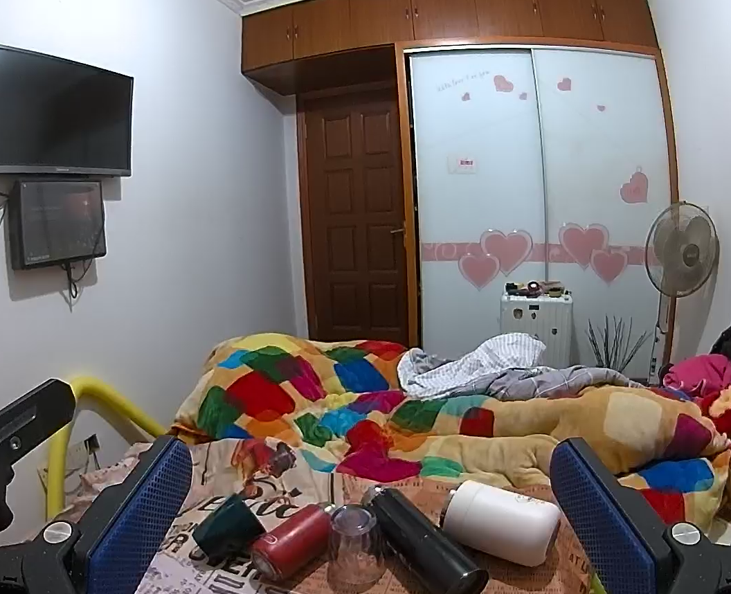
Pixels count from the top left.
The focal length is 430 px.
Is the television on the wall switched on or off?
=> It looks switched off.
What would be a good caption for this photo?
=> A gripper reaches toward an assortment of drinkware in a colorful, lived-in bedroom.
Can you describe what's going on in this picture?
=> A gripper with blue pads is facing a row of cups and bottles lying or standing on a printed cloth in a bedroom. Behind them is a rumpled, brightly patterned blanket on a bed. At the back are a brown door, a wardrobe decorated with pink hearts and a standing fan, with a TV on the left wall.
At what distance from the camera does pixel x=221, y=390 appear? Reply in plain English.
=> It's 104.0 cm away.
